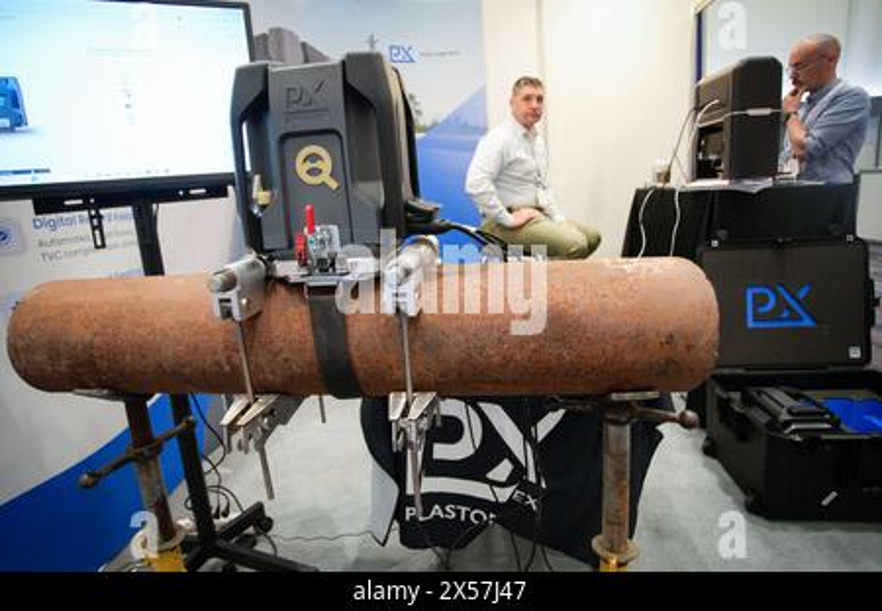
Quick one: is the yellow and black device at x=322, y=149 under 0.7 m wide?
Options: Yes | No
Yes
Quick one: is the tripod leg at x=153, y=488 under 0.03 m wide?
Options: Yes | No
No
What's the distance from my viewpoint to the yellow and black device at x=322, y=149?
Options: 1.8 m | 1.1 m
1.1 m
